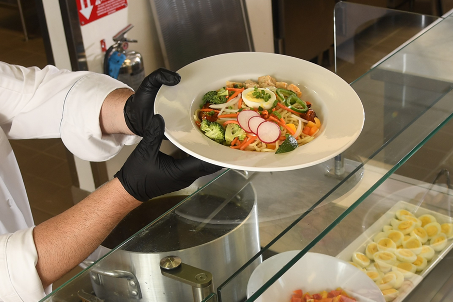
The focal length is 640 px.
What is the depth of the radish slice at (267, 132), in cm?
118.7
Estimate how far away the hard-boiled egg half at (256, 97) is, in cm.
129.8
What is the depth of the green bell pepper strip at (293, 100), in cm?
130.9
